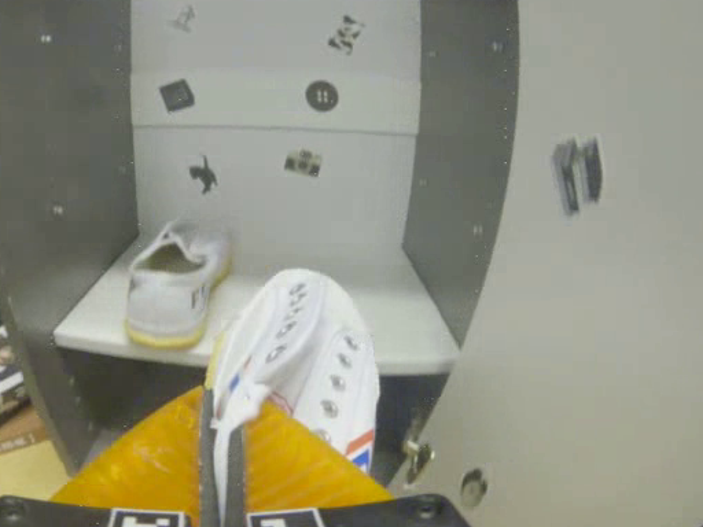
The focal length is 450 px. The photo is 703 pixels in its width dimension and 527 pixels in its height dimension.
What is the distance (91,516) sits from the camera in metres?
0.062

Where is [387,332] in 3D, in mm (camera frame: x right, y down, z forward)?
(33, 68, 384)

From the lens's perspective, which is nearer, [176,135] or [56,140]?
[56,140]

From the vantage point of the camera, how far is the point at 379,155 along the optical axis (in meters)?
0.530

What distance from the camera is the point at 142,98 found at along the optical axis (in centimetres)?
45.7

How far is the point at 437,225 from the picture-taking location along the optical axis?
0.455m

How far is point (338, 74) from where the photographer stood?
48.1 centimetres

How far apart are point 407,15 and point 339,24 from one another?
8.5 centimetres

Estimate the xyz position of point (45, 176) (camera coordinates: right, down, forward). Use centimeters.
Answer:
(-23.8, -7.9, 29.0)

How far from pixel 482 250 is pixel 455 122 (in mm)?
145

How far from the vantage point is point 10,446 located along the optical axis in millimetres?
462

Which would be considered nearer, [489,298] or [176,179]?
[489,298]

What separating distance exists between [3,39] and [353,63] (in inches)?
14.87

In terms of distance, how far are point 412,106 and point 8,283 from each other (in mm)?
471

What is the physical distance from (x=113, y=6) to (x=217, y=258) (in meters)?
0.339

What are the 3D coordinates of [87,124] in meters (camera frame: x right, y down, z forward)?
(-0.242, -0.152, 0.349)

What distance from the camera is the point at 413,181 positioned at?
53.8 centimetres

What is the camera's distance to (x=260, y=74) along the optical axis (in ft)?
1.536

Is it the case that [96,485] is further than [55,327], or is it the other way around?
[55,327]

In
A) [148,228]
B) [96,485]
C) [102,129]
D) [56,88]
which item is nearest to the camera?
[96,485]

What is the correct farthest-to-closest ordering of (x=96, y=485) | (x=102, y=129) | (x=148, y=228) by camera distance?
(x=148, y=228) → (x=102, y=129) → (x=96, y=485)

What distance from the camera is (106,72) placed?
0.372 meters

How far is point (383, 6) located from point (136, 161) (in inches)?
14.86
